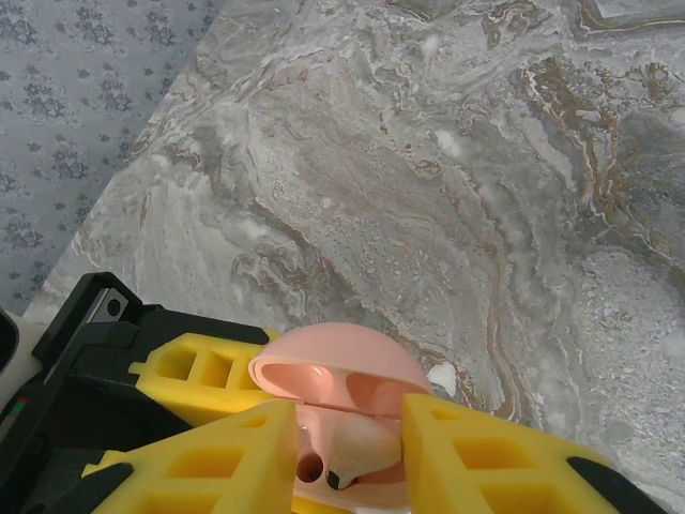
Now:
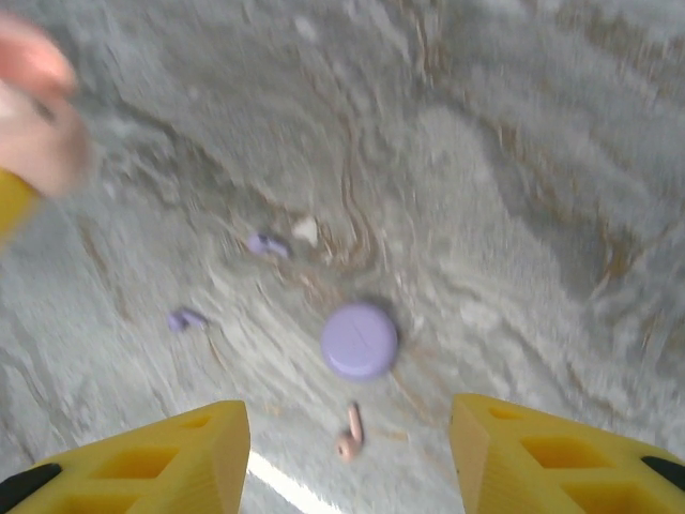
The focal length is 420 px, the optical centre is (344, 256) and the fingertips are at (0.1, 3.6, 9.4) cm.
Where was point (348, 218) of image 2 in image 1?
[494, 370]
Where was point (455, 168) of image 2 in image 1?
[637, 328]
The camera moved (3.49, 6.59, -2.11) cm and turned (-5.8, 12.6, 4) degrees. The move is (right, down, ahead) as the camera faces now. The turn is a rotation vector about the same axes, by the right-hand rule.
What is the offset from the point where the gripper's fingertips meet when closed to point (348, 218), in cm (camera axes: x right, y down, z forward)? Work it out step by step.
In image 1: (494, 370)
Lens distortion: small
With the camera's turn undone = (494, 370) rotated by (5.8, -12.6, -4) degrees = (400, 314)
Disparity in y = 314 − 218 = 96 px
Pixels from centre = 314 − 256 = 58 px
Depth = (focal length × move down − pixels from centre × move ahead) ÷ disparity = (420 × 6.59 − 58 × (-2.11)) ÷ 96 = (2767.8 − (-122.38)) ÷ 96 = 2890.18 ÷ 96 = 30.1 cm
Right of the camera = (x − centre x) × depth ÷ focal length = (348 − 344) × 30.1 ÷ 420 = 0.3 cm
Down from the camera = (y − centre y) × depth ÷ focal length = (218 − 256) × 30.1 ÷ 420 = -2.7 cm
From the fingertips = (right, down, depth) − fingertips = (0.3, -2.7, 30.1) − (0.1, 3.6, 9.4) = (0.2, -6.3, 20.7) cm
Would closing now pinch that exact spot? no
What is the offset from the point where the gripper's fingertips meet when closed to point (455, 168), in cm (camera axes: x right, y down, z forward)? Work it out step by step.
In image 1: (637, 328)
Lens distortion: small
With the camera's turn undone = (637, 328) rotated by (5.8, -12.6, -4) degrees = (517, 264)
Disparity in y = 264 − 168 = 96 px
Pixels from centre = 264 − 256 = 8 px
Depth = (focal length × move down − pixels from centre × move ahead) ÷ disparity = (420 × 6.59 − 8 × (-2.11)) ÷ 96 = (2767.8 − (-16.88)) ÷ 96 = 2784.68 ÷ 96 = 29.0 cm
Right of the camera = (x − centre x) × depth ÷ focal length = (455 − 344) × 29.0 ÷ 420 = 7.7 cm
Down from the camera = (y − centre y) × depth ÷ focal length = (168 − 256) × 29.0 ÷ 420 = -6.1 cm
From the fingertips = (right, down, depth) − fingertips = (7.7, -6.1, 29.0) − (0.1, 3.6, 9.4) = (7.6, -9.7, 19.6) cm
Would closing now pinch that exact spot? no
